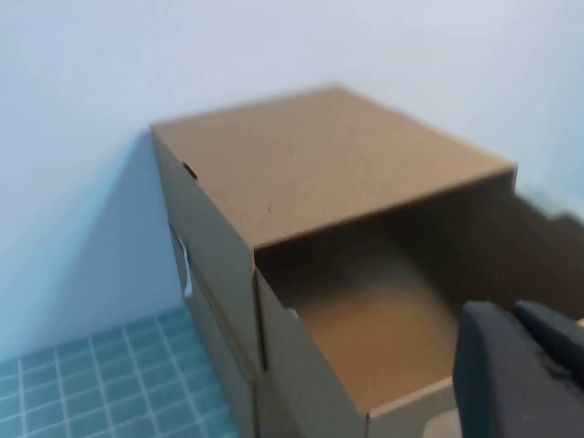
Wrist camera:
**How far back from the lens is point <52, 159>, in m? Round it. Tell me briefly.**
Point <52, 159> has a depth from the camera of 0.64 m.

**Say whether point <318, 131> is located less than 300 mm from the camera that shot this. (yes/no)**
No.

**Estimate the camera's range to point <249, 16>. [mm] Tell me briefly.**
The estimated depth of point <249, 16> from the camera is 649 mm.

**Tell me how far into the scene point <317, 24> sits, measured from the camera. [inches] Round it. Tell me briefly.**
Seen from the camera, point <317, 24> lies at a depth of 27 in.

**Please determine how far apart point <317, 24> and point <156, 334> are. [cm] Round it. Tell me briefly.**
The Euclidean distance from point <317, 24> to point <156, 334> measures 45 cm.

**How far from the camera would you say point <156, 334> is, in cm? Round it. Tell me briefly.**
Measured from the camera, point <156, 334> is 74 cm away.

